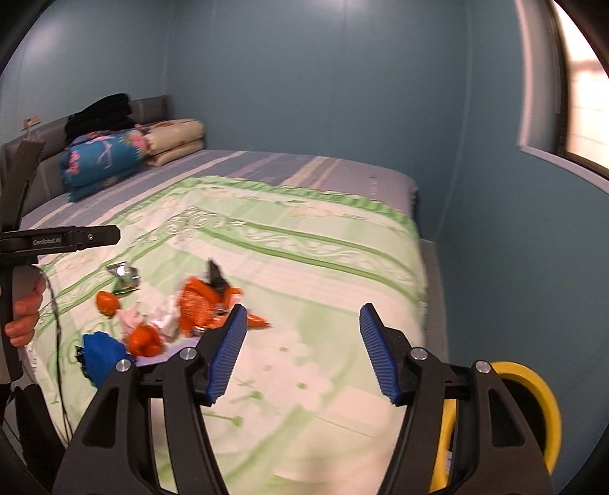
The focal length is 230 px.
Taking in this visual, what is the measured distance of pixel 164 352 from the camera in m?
0.281

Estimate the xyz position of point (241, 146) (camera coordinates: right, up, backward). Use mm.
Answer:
(-528, 843, -1791)

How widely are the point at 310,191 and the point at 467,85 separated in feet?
4.225

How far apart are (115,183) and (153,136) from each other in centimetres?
43.8

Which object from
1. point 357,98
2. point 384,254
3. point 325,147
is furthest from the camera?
point 325,147

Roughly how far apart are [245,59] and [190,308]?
1.925m

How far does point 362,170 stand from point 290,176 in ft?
1.475

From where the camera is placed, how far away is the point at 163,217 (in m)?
0.649

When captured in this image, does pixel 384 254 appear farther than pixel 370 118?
No

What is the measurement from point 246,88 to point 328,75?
2.201 feet

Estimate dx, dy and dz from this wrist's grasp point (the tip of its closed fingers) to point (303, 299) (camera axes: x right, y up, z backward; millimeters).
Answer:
(-3, -51, -260)

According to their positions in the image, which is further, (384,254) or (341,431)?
(384,254)

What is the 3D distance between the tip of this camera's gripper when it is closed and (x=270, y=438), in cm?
19.1

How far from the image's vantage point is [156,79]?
156.8cm

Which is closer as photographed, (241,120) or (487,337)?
(487,337)

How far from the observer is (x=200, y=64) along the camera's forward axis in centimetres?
147.7

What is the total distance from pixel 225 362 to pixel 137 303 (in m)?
0.409

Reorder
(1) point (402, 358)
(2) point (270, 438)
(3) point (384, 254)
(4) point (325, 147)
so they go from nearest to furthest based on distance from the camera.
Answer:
(1) point (402, 358) → (2) point (270, 438) → (3) point (384, 254) → (4) point (325, 147)

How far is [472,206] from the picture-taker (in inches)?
36.47

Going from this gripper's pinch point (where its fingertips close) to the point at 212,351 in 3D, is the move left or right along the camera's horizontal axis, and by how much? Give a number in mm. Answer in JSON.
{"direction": "left", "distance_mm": 36}

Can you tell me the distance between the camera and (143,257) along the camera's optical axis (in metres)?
0.481

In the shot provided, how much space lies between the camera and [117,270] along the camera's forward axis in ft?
1.214

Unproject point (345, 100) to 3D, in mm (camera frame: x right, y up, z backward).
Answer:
(273, 980, -1326)

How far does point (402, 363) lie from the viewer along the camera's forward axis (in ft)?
0.235

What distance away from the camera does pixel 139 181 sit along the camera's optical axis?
1152 millimetres

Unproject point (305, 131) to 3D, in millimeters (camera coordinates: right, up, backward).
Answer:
(10, 835, -1542)

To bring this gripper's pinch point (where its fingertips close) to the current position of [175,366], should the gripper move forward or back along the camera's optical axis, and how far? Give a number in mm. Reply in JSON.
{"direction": "back", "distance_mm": 65}
